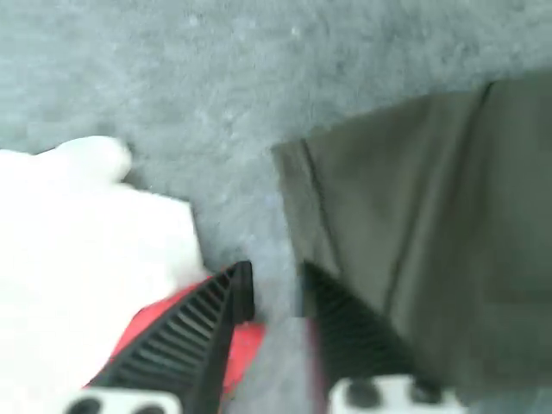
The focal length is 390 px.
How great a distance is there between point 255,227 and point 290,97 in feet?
0.252

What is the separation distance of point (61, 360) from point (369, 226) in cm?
17.5

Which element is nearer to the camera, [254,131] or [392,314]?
[392,314]

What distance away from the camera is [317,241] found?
0.733 ft

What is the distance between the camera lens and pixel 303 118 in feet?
0.724

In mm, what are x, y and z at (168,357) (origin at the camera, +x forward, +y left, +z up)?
(88, 24, -34)

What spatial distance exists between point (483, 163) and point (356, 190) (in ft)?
0.221

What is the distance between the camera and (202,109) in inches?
9.01

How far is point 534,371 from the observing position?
0.203 m

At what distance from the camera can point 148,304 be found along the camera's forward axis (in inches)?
7.73

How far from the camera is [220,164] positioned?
0.752 feet

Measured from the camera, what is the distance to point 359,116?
21.6 centimetres

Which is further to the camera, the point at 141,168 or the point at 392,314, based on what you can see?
the point at 141,168

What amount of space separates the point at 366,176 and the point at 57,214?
0.559ft

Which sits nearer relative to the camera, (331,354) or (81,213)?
(331,354)

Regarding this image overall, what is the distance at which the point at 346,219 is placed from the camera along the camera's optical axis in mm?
220

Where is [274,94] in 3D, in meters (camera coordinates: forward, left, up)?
(0.222, 0.000, 0.065)

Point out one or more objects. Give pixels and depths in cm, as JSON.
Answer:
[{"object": "olive shirt", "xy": [431, 216], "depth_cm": 21.1}, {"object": "white shirt", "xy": [78, 241], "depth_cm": 21.5}]
